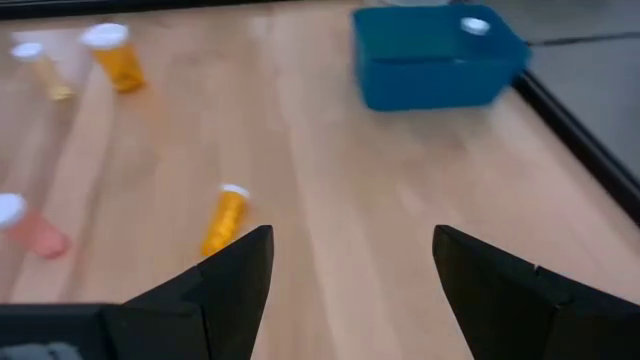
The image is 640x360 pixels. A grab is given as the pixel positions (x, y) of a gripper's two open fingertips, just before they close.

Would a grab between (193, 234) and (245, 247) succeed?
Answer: Yes

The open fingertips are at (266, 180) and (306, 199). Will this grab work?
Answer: No

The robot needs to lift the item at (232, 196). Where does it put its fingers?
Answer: [[202, 219], [249, 229]]

